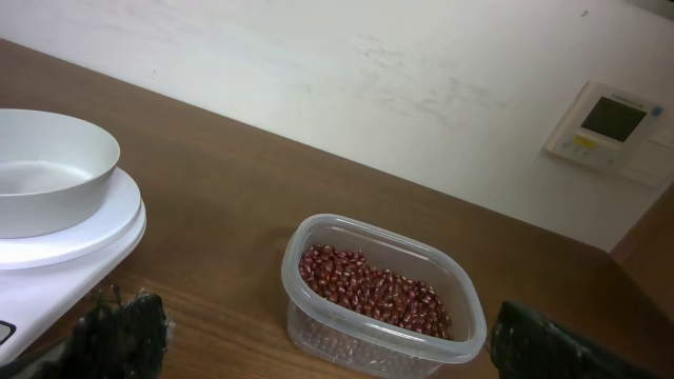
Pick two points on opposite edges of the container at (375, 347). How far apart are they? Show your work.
Physical span: about 15.4 cm
Edges: (281, 270), (484, 337)
Apparent span = sqrt((484 - 281)^2 + (337 - 270)^2) = 214 px
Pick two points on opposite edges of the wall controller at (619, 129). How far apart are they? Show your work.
Physical span: about 13.1 cm
Edges: (604, 172), (633, 94)
Apparent span = sqrt((633 - 604)^2 + (172 - 94)^2) = 83 px
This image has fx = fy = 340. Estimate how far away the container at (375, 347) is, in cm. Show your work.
Depth = focal length * physical span / apparent span = 340 * 15.4 / 214 = 24.5 cm
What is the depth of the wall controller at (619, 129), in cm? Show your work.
Depth = focal length * physical span / apparent span = 340 * 13.1 / 83 = 53.7 cm
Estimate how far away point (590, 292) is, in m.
0.509
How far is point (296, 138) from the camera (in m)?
0.625
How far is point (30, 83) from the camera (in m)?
0.487
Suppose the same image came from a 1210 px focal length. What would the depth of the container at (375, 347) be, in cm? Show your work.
Depth = focal length * physical span / apparent span = 1210 * 15.4 / 214 = 87.1 cm
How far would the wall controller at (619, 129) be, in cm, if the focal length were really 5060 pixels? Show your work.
Depth = focal length * physical span / apparent span = 5060 * 13.1 / 83 = 798.6 cm
